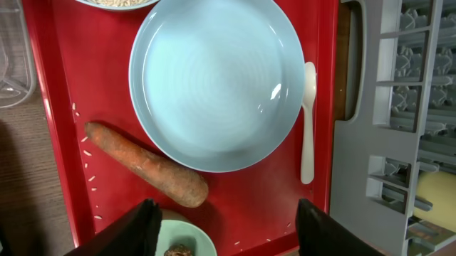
Find: distance between gripper tips and the light blue plate at (x=216, y=74).
Answer: approx. 6.7 in
